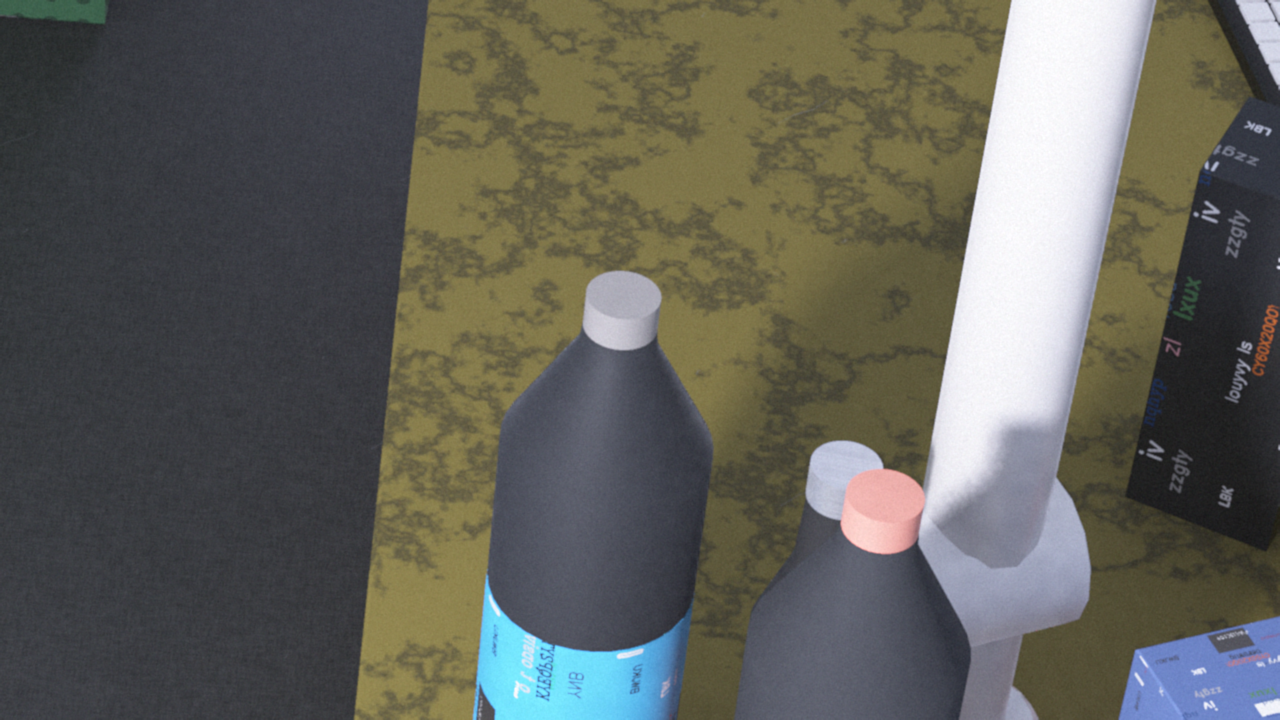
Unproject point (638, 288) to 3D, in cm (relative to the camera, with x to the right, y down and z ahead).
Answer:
(-0.1, -2.8, 162.9)

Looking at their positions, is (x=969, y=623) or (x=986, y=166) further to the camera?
(x=969, y=623)

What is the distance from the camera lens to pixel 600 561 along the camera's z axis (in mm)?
1659

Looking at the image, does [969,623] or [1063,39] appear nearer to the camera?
[1063,39]

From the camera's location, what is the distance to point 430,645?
1.906 m

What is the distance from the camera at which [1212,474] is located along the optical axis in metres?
1.995

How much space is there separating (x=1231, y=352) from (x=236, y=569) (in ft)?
3.420

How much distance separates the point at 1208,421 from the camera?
1.977 metres

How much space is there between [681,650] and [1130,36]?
0.338 m

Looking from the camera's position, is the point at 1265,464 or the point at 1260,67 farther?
the point at 1260,67

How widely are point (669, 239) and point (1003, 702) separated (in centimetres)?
42.0

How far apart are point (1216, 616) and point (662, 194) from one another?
0.399 m

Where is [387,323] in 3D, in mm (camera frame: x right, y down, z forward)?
(-187, -27, 3026)

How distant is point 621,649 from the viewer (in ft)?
5.560

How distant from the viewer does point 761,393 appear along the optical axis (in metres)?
2.064

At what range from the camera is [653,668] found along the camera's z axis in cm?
171.3

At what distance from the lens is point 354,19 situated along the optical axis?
331.0 centimetres
